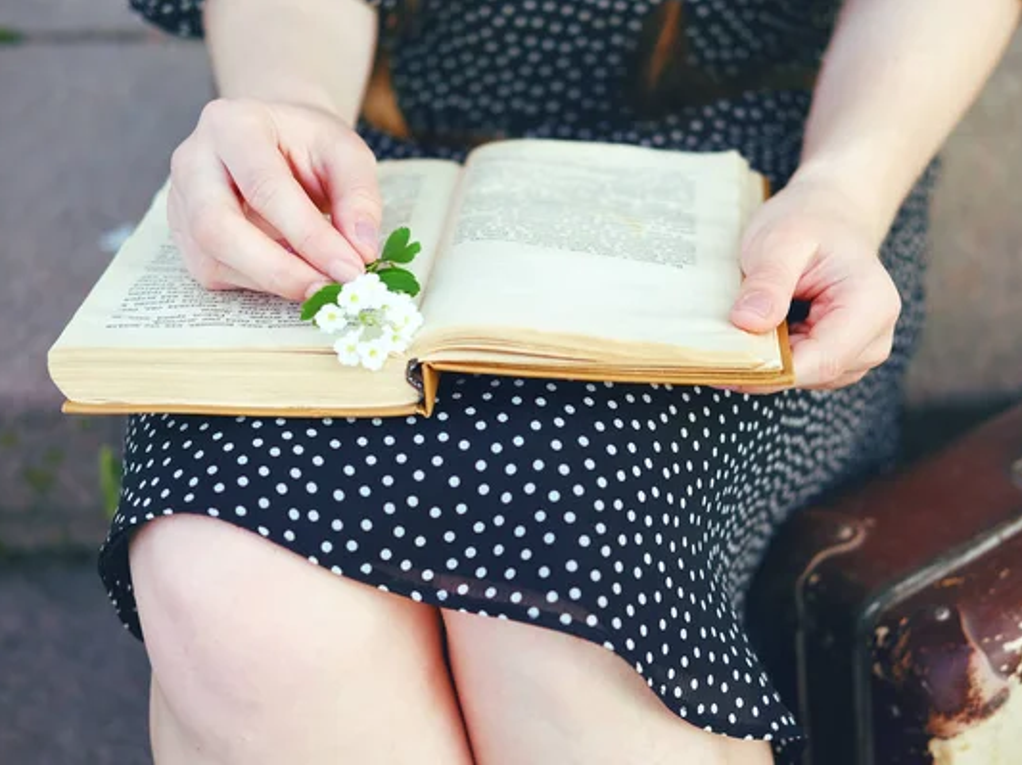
### how big is the open book lengthwise
Answer in a sentence.
The object referred to as the open book is roughly 245 millimetres long.

### Estimate how far from the lens the open book is. Answer in a sentence.
The open book has a depth from the camera of 621 millimetres.

